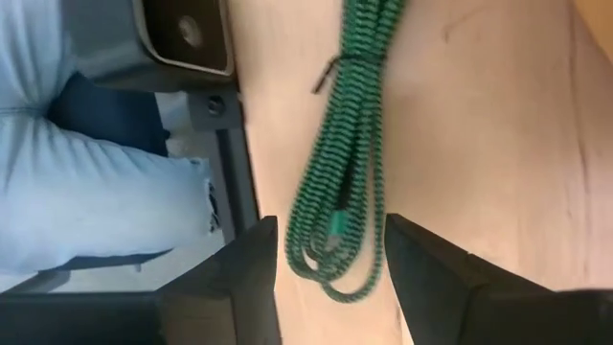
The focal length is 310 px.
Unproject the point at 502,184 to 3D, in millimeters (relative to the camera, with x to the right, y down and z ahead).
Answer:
(73, 4, 113)

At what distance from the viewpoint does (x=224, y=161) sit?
5.38 inches

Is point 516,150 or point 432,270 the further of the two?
point 516,150

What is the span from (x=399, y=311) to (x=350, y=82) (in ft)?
0.319

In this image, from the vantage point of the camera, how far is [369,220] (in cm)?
12.7

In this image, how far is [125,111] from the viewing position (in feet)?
1.507

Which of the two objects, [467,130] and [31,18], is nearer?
[467,130]

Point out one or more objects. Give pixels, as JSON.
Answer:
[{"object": "green braided USB cable", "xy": [347, 152]}]

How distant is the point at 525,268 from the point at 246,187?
0.381 ft

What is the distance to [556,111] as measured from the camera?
0.343 feet

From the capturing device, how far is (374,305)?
0.444 ft

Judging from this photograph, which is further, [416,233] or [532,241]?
[532,241]

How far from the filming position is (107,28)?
0.263 feet

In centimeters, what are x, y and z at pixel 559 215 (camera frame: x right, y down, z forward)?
(9.3, 1.5, 11.0)

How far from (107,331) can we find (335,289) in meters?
0.114

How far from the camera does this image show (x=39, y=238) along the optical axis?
0.401 meters

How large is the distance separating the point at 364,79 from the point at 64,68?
1.648 ft

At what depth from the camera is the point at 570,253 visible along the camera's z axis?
0.368 feet
